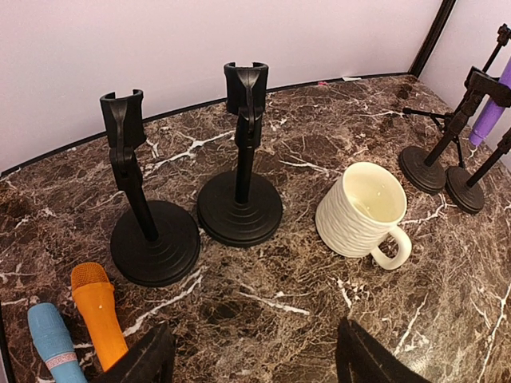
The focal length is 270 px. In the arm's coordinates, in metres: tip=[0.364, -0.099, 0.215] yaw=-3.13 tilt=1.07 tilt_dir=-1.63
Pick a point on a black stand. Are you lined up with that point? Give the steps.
Black stand: at (238, 203)
Where the gripper would land if lowered vertically: (229, 358)
Gap right in the image ≈ 0.005 m
Gap up in the image ≈ 0.182 m
Image right, in the arm's axes = (cos(yaw), sin(yaw)) = (cos(-3.13), sin(-3.13)) = (-1.000, -0.012)
Image up, in the arm's axes = (-sin(yaw), cos(yaw)) = (0.012, -1.000)
Move = gap right × image right + gap up × image up = 0.005 × (-1.000, -0.012) + 0.182 × (0.012, -1.000) = (-0.003, -0.182) m
Target = tip + move = (0.364, -0.099) + (-0.003, -0.182) = (0.361, -0.281) m
Distance to move = √((-0.003)² + (-0.182)²) = 0.182 m
Lined up (within 0.02 m)? 0.182 ≥ 0.02, so no
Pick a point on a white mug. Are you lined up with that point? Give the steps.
White mug: at (348, 207)
Where the gripper would land if lowered vertically: (229, 358)
Gap right in the image ≈ 0.121 m
Gap up in the image ≈ 0.146 m
Image right, in the arm's axes = (cos(yaw), sin(yaw)) = (cos(-3.13), sin(-3.13)) = (-1.000, -0.012)
Image up, in the arm's axes = (-sin(yaw), cos(yaw)) = (0.012, -1.000)
Move = gap right × image right + gap up × image up = 0.121 × (-1.000, -0.012) + 0.146 × (0.012, -1.000) = (-0.119, -0.147) m
Target = tip + move = (0.364, -0.099) + (-0.119, -0.147) = (0.245, -0.246) m
Distance to move = √((-0.119)² + (-0.147)²) = 0.189 m
Lined up (within 0.02 m)? 0.189 ≥ 0.02, so no
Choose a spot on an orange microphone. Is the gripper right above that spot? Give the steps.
Orange microphone: at (93, 289)
Where the gripper would land if lowered vertically: (229, 358)
Gap right in the image ≈ -0.142 m
Gap up in the image ≈ 0.052 m
Image right, in the arm's axes = (cos(yaw), sin(yaw)) = (cos(-3.13), sin(-3.13)) = (-1.000, -0.012)
Image up, in the arm's axes = (-sin(yaw), cos(yaw)) = (0.012, -1.000)
Move = gap right × image right + gap up × image up = -0.142 × (-1.000, -0.012) + 0.052 × (0.012, -1.000) = (0.143, -0.050) m
Target = tip + move = (0.364, -0.099) + (0.143, -0.050) = (0.507, -0.149) m
Distance to move = √(0.143² + (-0.050)²) = 0.151 m
Lined up (within 0.02 m)? 0.151 ≥ 0.02, so no
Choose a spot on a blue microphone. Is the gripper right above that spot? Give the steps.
Blue microphone: at (49, 331)
Where the gripper would land if lowered vertically: (229, 358)
Gap right in the image ≈ -0.189 m
Gap up in the image ≈ -0.003 m
Image right, in the arm's axes = (cos(yaw), sin(yaw)) = (cos(-3.13), sin(-3.13)) = (-1.000, -0.012)
Image up, in the arm's axes = (-sin(yaw), cos(yaw)) = (0.012, -1.000)
Move = gap right × image right + gap up × image up = -0.189 × (-1.000, -0.012) + (-0.003) × (0.012, -1.000) = (0.189, 0.005) m
Target = tip + move = (0.364, -0.099) + (0.189, 0.005) = (0.553, -0.094) m
Distance to move = √(0.189² + 0.005²) = 0.189 m
Lined up (within 0.02 m)? 0.189 ≥ 0.02, so no
